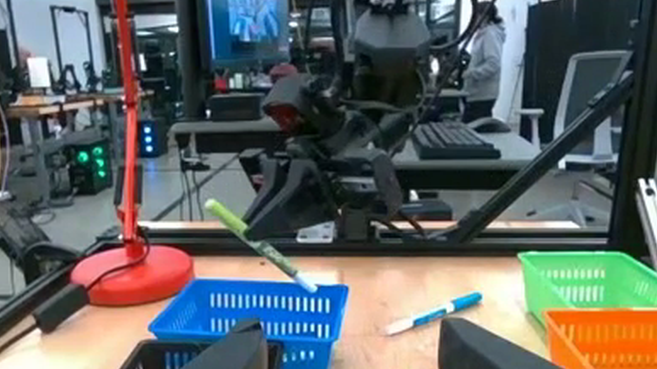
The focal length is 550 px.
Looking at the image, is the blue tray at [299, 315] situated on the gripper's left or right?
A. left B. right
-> A. left
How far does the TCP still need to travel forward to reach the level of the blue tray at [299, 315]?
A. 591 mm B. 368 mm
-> B. 368 mm
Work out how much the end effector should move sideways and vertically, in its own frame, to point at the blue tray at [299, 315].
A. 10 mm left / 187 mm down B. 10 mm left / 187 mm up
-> A. 10 mm left / 187 mm down
